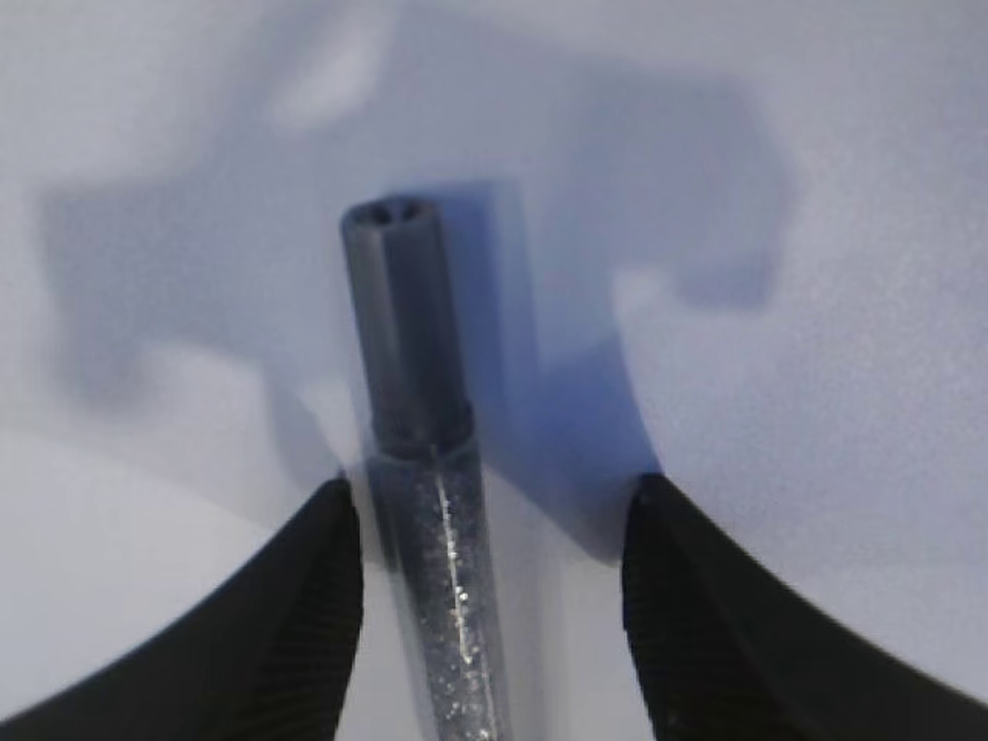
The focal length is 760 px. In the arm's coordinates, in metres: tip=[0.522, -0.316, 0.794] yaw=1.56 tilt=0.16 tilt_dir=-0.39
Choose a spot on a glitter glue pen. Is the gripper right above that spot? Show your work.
Glitter glue pen: pixel (425, 527)
Where the gripper would land: (490, 499)
Offset right in the picture ≈ -0.009 m
Offset up in the picture ≈ 0.007 m (as if seen from straight overhead; perspective puts the point's pixel below the landing spot)
Picture right, in the arm's axes = (cos(yaw), sin(yaw)) = (cos(1.56), sin(1.56)) = (0.011, 1.000)
Picture up, in the arm's axes = (-sin(yaw), cos(yaw)) = (-1.000, 0.011)
Move = offset right × picture right + offset up × picture up = -0.009 × (0.011, 1.000) + 0.007 × (-1.000, 0.011) = (-0.007, -0.009) m
Goal = tip + move = (0.522, -0.316) + (-0.007, -0.009) = (0.515, -0.325) m
Length of the move = √((-0.007)² + (-0.009)²) = 0.011 m
Lined up (within 0.02 m)? 0.011 < 0.02, so yes
